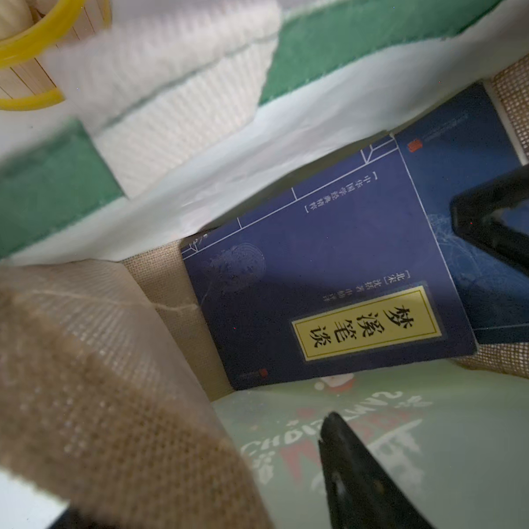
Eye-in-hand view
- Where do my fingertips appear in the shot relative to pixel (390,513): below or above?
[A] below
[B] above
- [B]
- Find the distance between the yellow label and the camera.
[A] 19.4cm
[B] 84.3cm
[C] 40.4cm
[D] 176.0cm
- [A]
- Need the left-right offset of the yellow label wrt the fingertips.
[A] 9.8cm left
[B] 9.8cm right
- [B]
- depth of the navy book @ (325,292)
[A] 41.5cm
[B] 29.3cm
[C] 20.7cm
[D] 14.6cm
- [C]
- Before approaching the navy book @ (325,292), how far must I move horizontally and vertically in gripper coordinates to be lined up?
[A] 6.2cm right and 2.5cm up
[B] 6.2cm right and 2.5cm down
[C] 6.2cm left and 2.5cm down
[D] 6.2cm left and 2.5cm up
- [B]
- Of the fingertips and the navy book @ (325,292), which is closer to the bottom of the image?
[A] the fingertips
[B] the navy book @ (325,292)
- [A]
